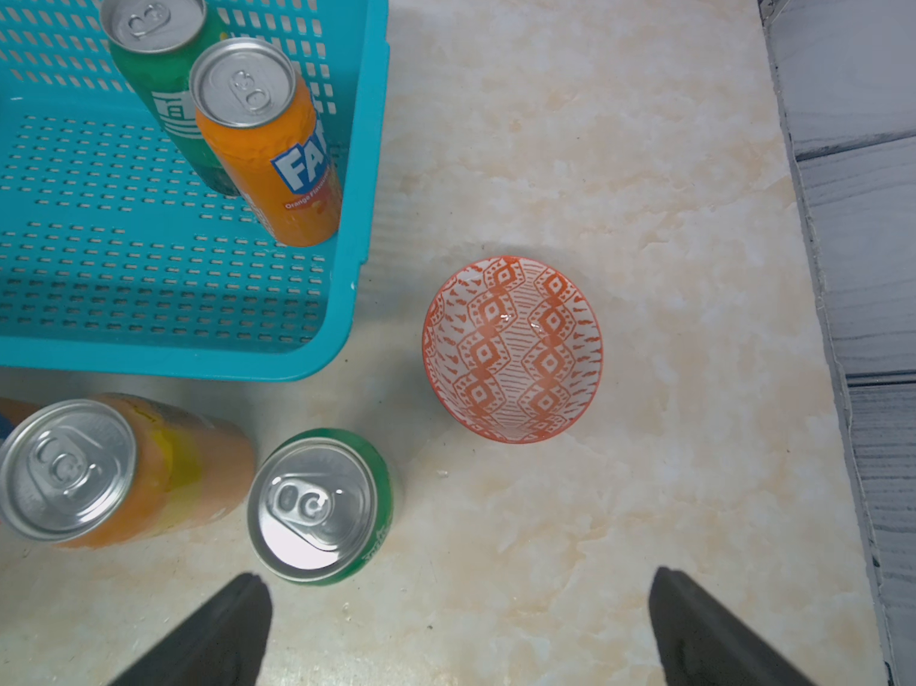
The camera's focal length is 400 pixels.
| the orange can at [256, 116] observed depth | 20.8 cm |
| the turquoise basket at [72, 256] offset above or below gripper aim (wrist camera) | up 1.3 cm |
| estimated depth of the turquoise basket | 29.8 cm |
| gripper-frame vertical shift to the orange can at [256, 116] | up 9.6 cm |
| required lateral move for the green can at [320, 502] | left |
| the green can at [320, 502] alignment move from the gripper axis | left 6.2 cm, then down 4.3 cm |
